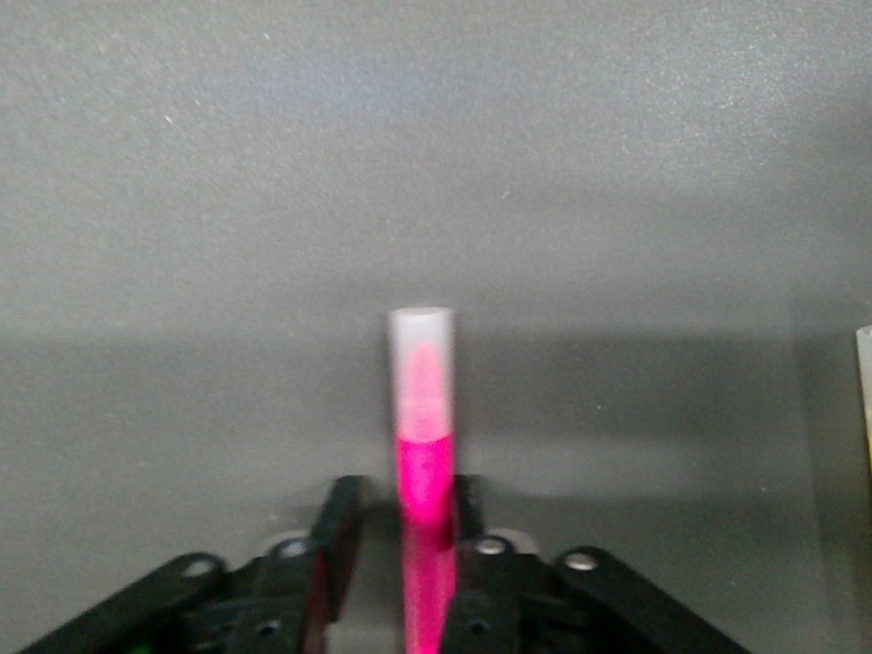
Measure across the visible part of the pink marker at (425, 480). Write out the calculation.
Actual size ≈ 1.5 cm
Edges: (398, 481), (451, 480)
Size in the image = √((451 - 398)² + (481 - 480)²) = 53 px
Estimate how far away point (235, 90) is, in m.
0.136
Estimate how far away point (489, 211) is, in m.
0.144
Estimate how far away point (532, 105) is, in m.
0.139
